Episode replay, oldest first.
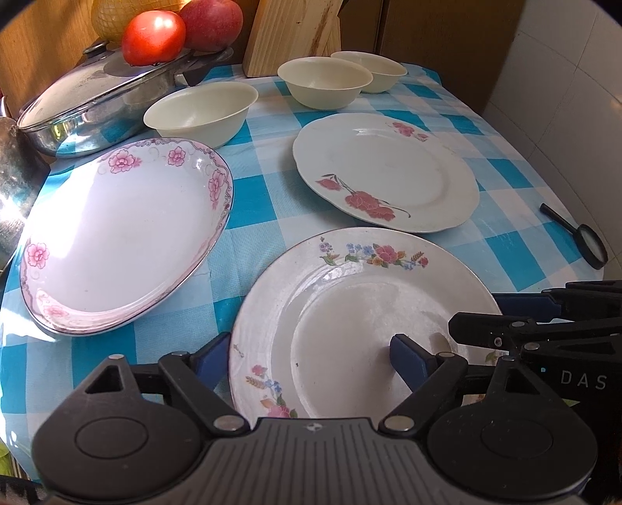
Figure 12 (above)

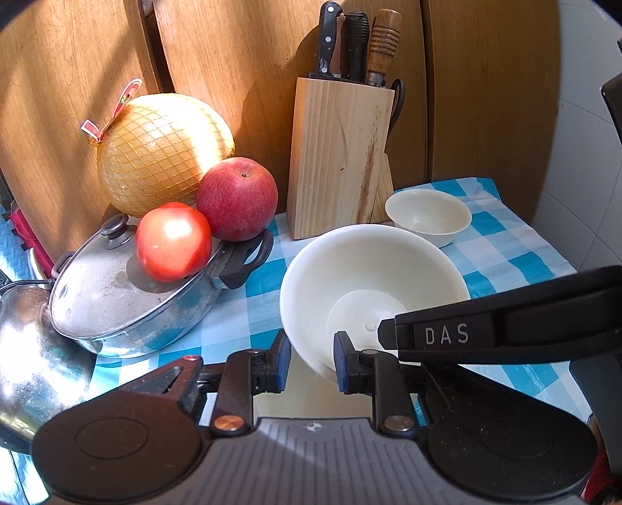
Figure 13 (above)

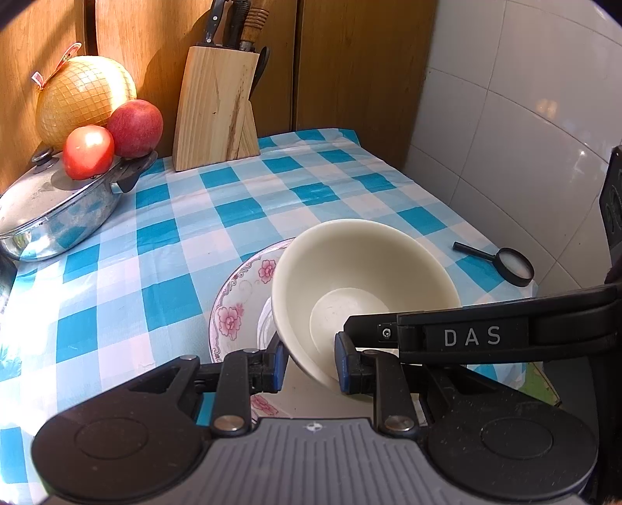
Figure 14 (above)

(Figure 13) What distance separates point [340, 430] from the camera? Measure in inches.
roughly 2.3in
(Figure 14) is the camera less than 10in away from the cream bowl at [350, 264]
yes
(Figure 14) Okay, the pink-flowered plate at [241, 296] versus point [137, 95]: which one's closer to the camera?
the pink-flowered plate at [241, 296]
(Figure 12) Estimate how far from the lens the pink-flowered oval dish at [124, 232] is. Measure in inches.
roughly 7.4in
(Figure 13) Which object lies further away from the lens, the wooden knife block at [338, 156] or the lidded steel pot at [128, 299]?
the wooden knife block
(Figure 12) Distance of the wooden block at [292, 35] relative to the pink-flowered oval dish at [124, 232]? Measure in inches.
roughly 14.3in
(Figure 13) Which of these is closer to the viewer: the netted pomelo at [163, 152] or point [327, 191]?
the netted pomelo at [163, 152]
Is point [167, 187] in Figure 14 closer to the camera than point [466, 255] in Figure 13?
no
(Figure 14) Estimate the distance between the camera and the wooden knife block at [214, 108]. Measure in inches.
roughly 15.6in
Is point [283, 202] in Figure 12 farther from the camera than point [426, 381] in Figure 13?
yes
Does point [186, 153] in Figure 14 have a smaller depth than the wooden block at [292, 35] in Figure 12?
no
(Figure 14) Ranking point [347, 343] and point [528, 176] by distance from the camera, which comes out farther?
point [528, 176]
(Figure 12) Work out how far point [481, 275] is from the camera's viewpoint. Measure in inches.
roughly 7.9in
